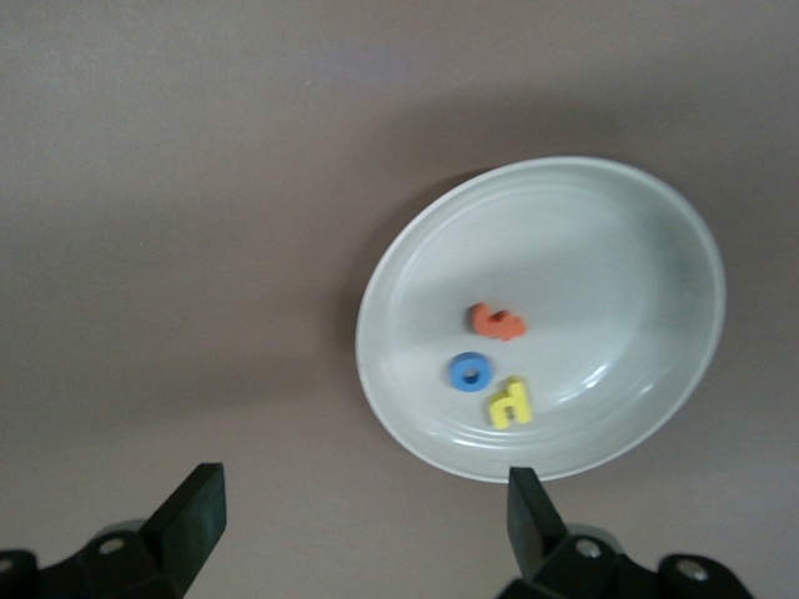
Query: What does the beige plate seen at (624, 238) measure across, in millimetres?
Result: 196 millimetres
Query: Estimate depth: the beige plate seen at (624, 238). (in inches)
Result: 10.2 inches
